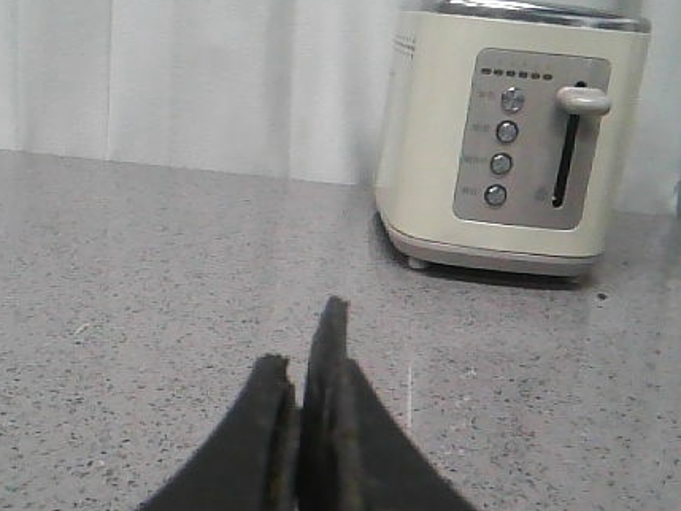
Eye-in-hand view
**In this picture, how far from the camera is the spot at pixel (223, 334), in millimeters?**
410 millimeters

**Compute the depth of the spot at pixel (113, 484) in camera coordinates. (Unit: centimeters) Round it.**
28 centimeters

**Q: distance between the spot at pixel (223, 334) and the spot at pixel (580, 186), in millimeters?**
249 millimeters

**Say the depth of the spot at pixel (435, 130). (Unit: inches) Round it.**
20 inches

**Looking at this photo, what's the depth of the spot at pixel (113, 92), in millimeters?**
745 millimeters

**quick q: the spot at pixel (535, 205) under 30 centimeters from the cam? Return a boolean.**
false

